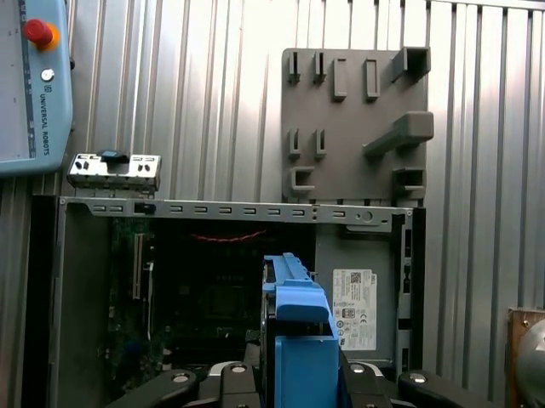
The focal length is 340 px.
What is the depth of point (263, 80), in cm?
48.4
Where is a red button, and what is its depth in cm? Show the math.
Location: (37, 31)
Edges: (30, 40), (46, 24)
Apparent size = √((46 - 30)² + (40 - 24)²) = 23 px
True size ≈ 2.7 cm
Depth = focal length × true size / apparent size = 340 × 2.7 / 23 = 39.9 cm
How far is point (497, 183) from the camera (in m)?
0.497
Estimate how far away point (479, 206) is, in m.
0.495
